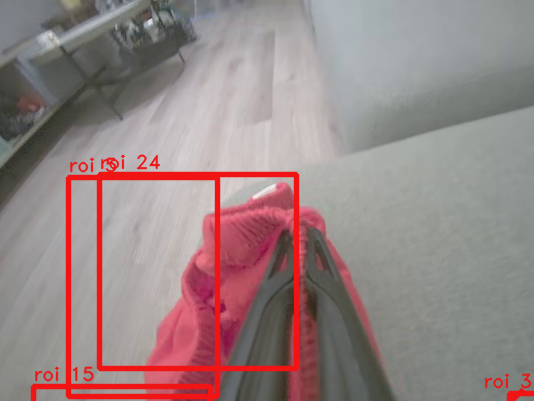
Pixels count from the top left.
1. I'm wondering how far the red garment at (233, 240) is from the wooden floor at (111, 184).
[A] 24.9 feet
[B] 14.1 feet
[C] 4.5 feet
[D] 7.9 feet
C
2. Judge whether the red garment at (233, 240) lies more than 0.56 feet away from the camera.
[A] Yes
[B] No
B
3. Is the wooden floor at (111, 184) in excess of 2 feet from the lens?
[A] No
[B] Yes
B
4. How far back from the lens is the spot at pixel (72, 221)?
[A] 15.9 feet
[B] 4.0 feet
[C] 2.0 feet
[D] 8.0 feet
B
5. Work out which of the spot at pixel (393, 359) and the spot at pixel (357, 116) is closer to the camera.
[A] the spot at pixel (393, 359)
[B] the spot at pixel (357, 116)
A
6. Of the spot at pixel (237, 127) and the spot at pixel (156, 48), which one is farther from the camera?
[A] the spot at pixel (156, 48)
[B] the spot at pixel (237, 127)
A
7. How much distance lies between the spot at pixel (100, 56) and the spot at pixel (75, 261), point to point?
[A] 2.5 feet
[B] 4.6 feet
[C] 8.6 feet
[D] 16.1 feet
C
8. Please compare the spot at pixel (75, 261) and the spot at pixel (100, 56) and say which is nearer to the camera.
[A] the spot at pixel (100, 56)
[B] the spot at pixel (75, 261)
B
